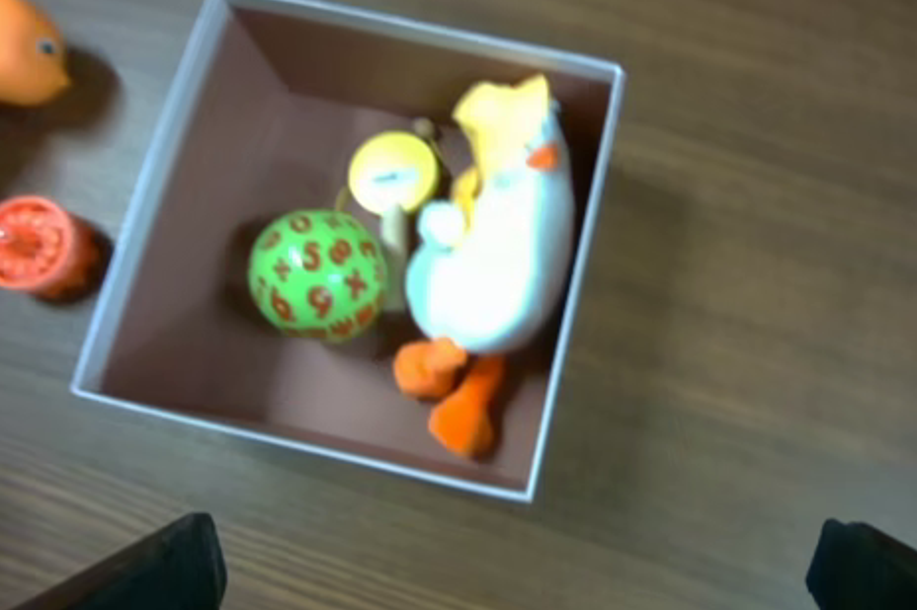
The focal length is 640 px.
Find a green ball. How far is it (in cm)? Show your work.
Pixel: (319, 265)
Opposite edges: (249, 263), (386, 284)
Apparent size = √((386 − 249)² + (284 − 263)²) = 139 px
Real size ≈ 6.3 cm
Depth = focal length × real size / apparent size = 640 × 6.3 / 139 = 29.0 cm
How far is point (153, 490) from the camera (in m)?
0.33
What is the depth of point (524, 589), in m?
0.33
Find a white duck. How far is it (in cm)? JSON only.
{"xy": [487, 275], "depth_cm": 27.9}
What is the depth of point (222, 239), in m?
0.34
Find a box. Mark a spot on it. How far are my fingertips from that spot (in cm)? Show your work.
Where the fingertips would meet: pixel (534, 547), depth ≈ 9.5 cm
Box: pixel (311, 74), depth ≈ 34.8 cm
Ahead = object depth − fingertip depth = 34.8 − 9.5 = 25.3 cm
Right of the fingertips ≈ -12.2 cm
Down from the fingertips ≈ -16.5 cm
Total distance = √(ahead² + right² + down²) = √(25.3² + (-12.2)² + (-16.5)²) = 32.6 cm
